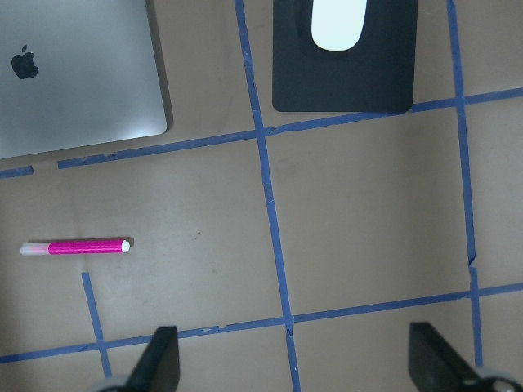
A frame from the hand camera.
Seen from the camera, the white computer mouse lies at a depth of 43cm.
